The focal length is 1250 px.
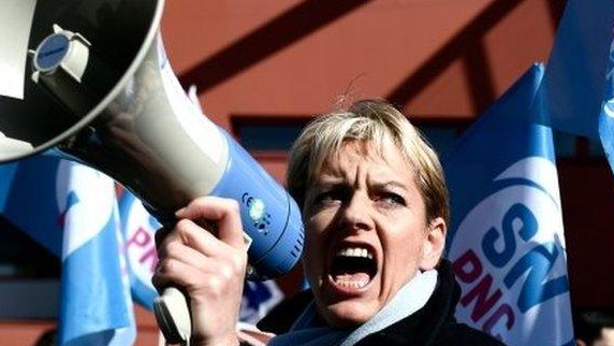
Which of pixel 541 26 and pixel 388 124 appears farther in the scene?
pixel 541 26

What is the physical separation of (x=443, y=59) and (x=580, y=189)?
77.2 inches

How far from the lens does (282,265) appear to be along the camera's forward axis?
6.40 feet

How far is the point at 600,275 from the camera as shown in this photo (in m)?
12.6

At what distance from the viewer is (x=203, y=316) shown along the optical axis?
1.51 metres

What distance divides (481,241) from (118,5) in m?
2.60

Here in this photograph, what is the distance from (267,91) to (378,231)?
1158 cm

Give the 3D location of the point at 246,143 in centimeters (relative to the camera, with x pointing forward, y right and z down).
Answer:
(1350, -65, -32)

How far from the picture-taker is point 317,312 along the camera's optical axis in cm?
195

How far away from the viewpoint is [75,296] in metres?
5.17

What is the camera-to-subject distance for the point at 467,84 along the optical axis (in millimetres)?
13115

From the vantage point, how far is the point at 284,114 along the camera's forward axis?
13.3 meters

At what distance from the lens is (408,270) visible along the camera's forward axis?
1821mm

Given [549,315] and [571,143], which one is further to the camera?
[571,143]

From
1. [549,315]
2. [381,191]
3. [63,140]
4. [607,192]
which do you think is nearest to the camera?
[63,140]

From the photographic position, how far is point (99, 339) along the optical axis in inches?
208

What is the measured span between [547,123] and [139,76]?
9.03ft

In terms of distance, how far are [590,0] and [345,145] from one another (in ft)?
7.50

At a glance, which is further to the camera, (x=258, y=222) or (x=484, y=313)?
(x=484, y=313)

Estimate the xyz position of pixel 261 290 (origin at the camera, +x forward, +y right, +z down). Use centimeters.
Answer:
(755, -28, 71)

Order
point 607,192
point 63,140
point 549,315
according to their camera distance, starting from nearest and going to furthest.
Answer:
point 63,140 < point 549,315 < point 607,192

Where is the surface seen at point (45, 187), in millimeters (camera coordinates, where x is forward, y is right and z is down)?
(5691, -1188, 66)

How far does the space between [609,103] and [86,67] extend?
93.4 inches
